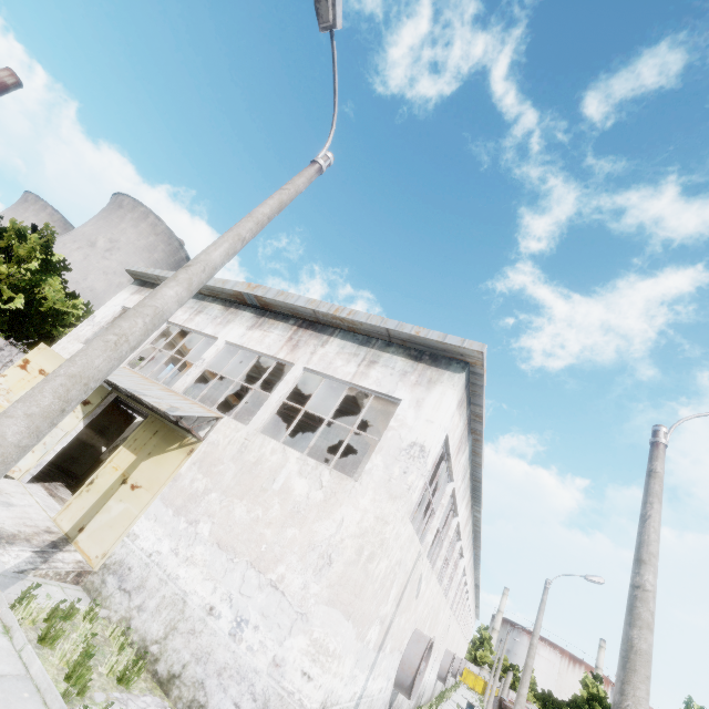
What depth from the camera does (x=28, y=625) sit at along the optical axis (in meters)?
6.44

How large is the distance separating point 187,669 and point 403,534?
17.4 feet

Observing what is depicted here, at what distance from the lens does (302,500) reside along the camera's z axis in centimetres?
897

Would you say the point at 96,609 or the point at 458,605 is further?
the point at 458,605

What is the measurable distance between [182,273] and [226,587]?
23.9ft

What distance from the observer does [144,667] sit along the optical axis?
7.48m

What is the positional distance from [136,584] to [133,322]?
791 centimetres

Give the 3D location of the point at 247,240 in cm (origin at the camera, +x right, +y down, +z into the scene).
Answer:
(-161, -171, 533)

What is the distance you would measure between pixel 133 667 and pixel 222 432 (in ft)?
18.1

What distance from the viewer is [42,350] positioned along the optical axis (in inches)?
507

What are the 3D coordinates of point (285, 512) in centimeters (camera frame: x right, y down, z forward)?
(-173, 396, 888)

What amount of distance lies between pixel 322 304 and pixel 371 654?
10.4 m

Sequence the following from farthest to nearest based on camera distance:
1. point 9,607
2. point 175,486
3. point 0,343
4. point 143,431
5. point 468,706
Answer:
1. point 468,706
2. point 0,343
3. point 143,431
4. point 175,486
5. point 9,607

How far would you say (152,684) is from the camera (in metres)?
7.14

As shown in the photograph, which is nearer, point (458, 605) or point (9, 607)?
point (9, 607)

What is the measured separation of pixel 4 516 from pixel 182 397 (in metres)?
5.25

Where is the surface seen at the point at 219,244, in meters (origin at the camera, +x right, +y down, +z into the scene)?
(-1.90, -1.56, 5.02)

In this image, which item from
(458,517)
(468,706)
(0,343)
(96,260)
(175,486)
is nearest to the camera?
(175,486)

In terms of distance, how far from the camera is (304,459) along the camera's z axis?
383 inches

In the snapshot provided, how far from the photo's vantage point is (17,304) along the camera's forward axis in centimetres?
2000

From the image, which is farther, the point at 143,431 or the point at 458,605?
the point at 458,605

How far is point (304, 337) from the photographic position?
42.6 feet

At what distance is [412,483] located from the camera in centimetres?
854
